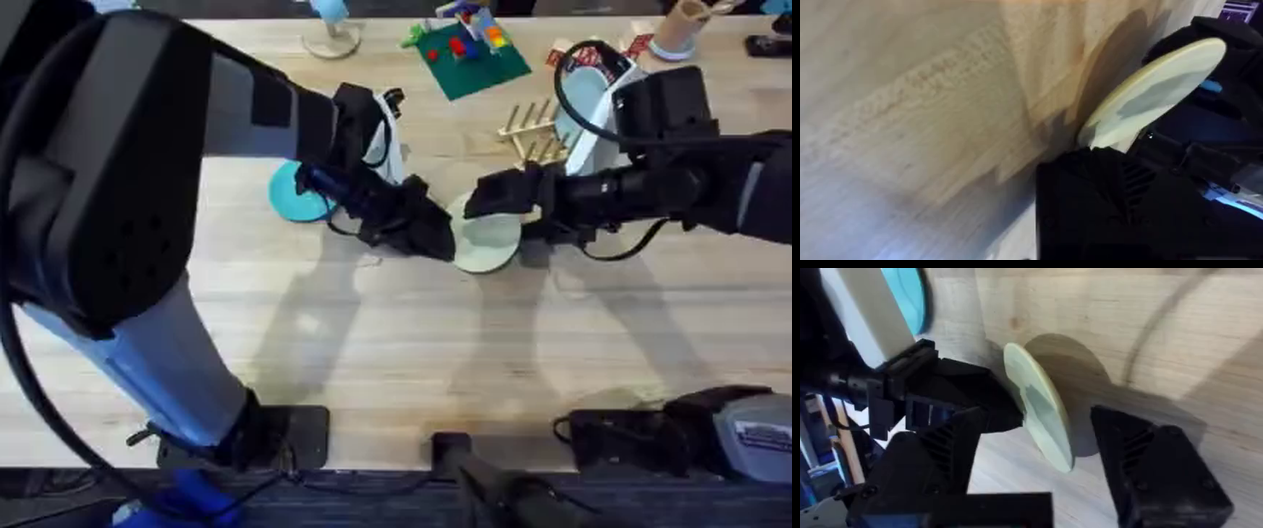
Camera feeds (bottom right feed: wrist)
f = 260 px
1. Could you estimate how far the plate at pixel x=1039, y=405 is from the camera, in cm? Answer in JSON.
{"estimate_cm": 20.5}
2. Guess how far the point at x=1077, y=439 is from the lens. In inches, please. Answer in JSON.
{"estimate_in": 9.3}
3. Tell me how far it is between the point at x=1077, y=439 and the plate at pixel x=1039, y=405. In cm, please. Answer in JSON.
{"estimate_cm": 5.7}
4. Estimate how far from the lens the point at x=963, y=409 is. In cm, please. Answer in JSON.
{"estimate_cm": 21.7}
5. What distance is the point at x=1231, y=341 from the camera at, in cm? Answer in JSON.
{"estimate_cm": 14.3}
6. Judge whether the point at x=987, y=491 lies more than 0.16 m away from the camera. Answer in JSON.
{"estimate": true}
